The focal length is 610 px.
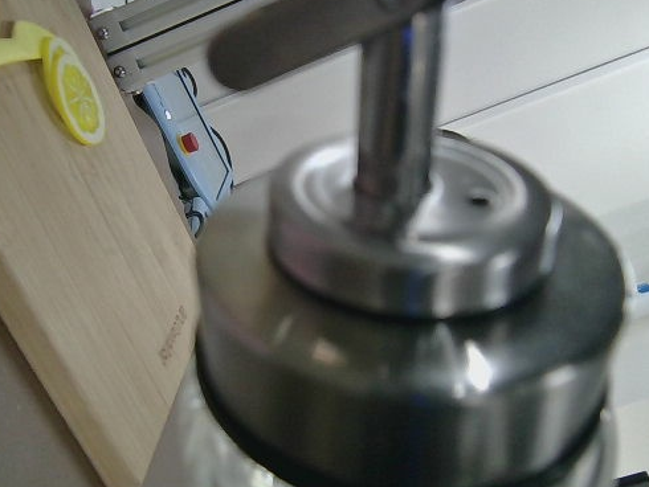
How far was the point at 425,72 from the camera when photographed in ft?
0.443

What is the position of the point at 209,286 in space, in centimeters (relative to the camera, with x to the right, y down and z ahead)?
(-3.0, 1.1, 15.8)

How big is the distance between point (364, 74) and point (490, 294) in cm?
5.8

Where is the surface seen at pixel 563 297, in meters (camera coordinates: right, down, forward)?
(0.060, 0.013, 0.156)

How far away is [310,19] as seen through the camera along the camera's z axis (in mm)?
118

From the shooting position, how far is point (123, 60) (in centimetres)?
50.1

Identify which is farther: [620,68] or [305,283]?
[620,68]

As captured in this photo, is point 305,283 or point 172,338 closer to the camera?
point 305,283

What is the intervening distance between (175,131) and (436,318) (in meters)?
0.804

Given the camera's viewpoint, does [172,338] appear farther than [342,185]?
Yes

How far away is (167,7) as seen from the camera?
489mm

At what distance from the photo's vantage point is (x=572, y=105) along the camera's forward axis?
240.6 centimetres

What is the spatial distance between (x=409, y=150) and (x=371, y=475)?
0.075 m

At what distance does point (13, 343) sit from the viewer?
27.7cm

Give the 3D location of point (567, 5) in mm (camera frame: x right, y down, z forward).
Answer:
(908, -889, 2287)

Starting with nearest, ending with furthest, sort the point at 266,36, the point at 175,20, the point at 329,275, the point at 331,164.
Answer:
1. the point at 266,36
2. the point at 329,275
3. the point at 331,164
4. the point at 175,20

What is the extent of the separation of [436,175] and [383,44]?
0.046m

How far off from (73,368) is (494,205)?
0.221 meters

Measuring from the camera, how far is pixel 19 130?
0.313 metres

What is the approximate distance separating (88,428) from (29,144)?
149mm

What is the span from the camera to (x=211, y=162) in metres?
1.032

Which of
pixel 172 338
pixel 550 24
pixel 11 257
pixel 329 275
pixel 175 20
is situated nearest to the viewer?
pixel 329 275

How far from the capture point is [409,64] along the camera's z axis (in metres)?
0.132
